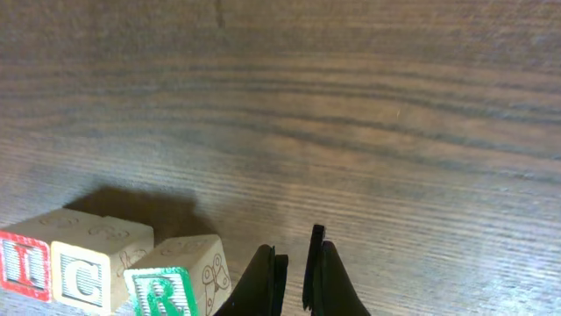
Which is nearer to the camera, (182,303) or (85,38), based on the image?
(182,303)

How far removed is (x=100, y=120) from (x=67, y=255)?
2.50 inches

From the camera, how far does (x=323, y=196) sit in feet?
0.401

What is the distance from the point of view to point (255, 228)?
0.432 ft

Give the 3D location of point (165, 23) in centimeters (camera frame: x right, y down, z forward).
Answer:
(-5.0, -5.9, 12.4)

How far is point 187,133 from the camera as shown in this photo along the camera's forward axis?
0.430 ft

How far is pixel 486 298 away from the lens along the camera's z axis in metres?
0.115

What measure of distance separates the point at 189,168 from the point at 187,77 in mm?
41

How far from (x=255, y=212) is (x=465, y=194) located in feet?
0.283

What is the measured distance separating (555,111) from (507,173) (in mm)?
26

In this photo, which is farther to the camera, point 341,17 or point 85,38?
point 85,38

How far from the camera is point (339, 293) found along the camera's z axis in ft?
0.201

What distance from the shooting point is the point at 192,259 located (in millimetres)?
117

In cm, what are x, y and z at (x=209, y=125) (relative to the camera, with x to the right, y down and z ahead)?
(-3.1, -1.4, 12.8)

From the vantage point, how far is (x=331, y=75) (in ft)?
0.371

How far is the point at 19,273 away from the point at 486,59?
213 millimetres

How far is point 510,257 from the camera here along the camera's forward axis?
0.110 m

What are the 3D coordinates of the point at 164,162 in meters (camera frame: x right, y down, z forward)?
(-0.054, 0.003, 0.136)

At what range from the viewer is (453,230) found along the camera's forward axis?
4.45 inches

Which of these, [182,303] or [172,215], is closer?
[182,303]

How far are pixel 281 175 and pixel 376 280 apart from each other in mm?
62
